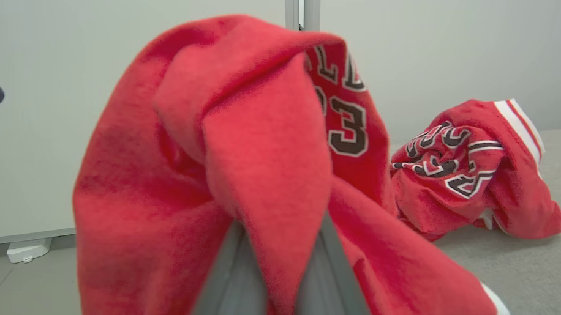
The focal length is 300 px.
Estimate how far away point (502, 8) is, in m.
0.742
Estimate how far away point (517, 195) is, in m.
0.252
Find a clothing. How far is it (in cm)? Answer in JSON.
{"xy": [467, 180], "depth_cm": 27.8}
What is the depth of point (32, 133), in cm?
65.9
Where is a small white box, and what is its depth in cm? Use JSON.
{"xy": [24, 250], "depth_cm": 77.4}
